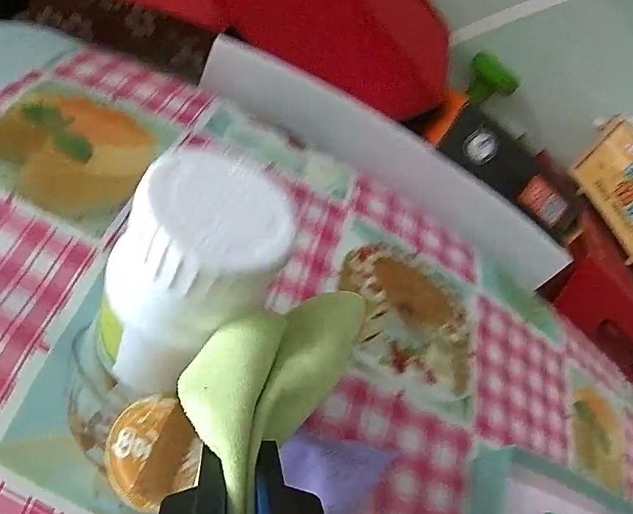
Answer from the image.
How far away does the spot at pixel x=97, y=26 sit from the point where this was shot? about 18.5 inches
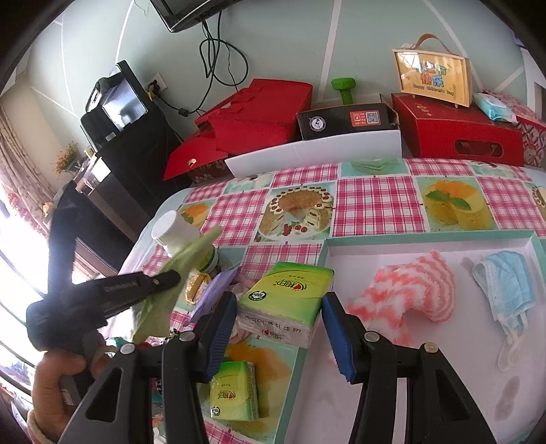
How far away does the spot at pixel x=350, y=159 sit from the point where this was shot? about 14.9 inches
